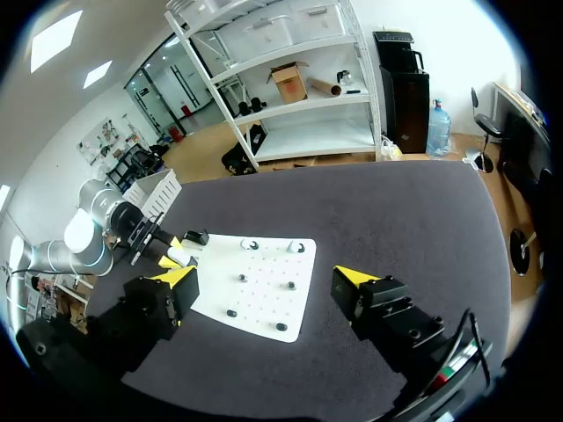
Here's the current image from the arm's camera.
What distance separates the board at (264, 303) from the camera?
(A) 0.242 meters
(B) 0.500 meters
(A) 0.242 meters
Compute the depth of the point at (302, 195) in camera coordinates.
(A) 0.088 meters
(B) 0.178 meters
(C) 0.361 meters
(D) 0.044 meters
(C) 0.361 meters
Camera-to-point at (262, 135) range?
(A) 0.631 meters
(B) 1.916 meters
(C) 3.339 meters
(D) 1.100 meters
(B) 1.916 meters
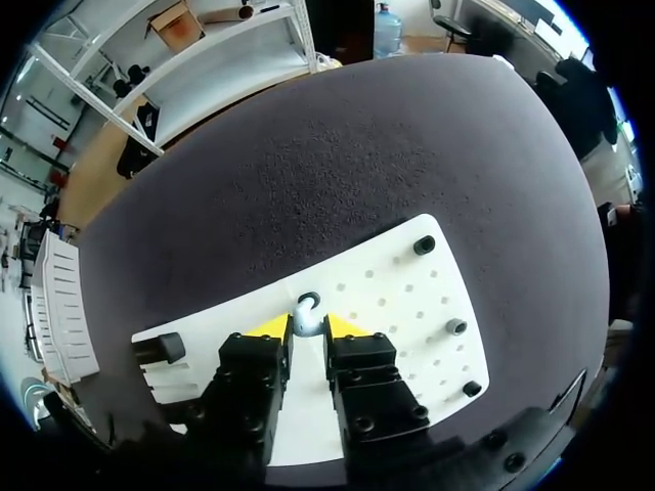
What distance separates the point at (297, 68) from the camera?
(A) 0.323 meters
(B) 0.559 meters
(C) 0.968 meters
(C) 0.968 meters
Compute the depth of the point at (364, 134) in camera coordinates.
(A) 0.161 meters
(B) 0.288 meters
(A) 0.161 meters
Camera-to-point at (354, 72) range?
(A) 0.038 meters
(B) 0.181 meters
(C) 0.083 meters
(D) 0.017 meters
(B) 0.181 meters
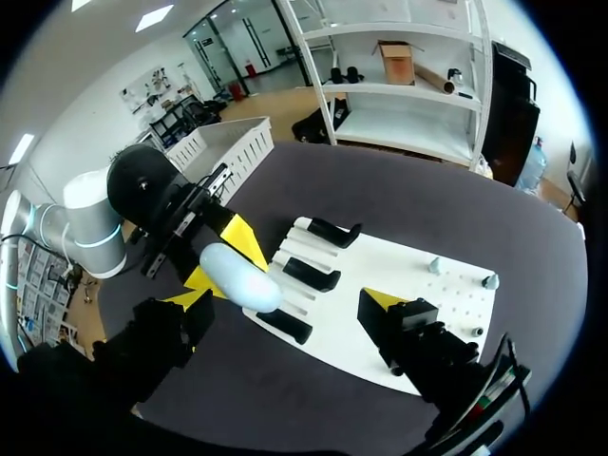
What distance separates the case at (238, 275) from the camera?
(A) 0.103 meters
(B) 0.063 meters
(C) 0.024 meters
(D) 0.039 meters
(A) 0.103 meters
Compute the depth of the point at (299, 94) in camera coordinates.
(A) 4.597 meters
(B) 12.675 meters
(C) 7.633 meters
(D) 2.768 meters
(D) 2.768 meters
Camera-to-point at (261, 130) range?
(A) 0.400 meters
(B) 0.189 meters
(A) 0.400 meters
